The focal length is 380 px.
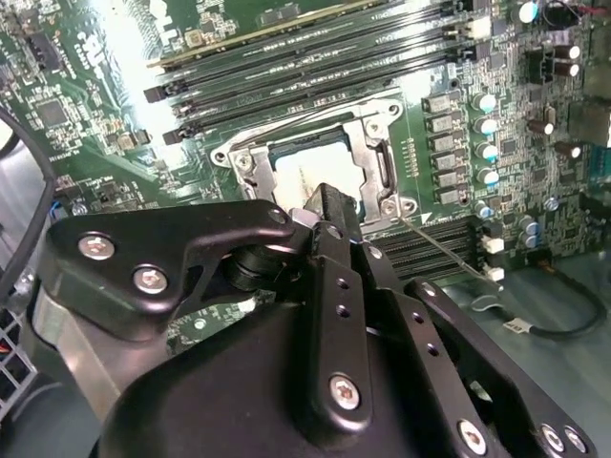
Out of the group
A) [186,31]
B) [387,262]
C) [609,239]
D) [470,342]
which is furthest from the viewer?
[609,239]

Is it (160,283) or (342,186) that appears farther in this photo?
(342,186)

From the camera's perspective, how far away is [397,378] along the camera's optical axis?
0.08m

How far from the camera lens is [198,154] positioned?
20.4 cm

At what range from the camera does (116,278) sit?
0.216 feet

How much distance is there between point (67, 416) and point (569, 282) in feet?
1.03

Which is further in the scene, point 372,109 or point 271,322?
point 372,109

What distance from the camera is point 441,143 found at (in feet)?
0.65

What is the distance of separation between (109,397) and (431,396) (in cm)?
5.7

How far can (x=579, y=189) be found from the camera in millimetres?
219

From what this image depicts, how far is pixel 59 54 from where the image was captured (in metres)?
0.18

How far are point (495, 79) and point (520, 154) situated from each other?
0.149 ft

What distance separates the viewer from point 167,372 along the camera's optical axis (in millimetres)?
60

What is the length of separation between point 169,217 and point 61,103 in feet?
0.49

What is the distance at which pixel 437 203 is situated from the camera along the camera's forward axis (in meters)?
0.22

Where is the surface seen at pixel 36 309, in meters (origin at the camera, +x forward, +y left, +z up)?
(0.071, 0.051, -0.016)

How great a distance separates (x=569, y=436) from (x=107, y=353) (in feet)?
0.32

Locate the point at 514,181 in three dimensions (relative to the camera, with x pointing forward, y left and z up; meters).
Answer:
(0.216, -0.121, 0.026)

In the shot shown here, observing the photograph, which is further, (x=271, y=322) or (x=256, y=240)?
(x=256, y=240)

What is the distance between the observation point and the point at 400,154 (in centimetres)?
20.7

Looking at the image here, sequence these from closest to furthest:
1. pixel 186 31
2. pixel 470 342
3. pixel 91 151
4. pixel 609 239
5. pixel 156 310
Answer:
pixel 156 310, pixel 470 342, pixel 186 31, pixel 91 151, pixel 609 239

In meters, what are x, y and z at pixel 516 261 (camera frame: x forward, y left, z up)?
(0.241, -0.137, -0.022)

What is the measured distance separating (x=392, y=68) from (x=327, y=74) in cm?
3.2
